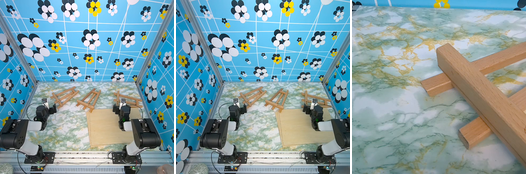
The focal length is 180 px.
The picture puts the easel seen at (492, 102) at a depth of 16.8 cm.
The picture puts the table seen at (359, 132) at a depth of 20.2 cm.
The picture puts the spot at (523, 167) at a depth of 16.9 cm.
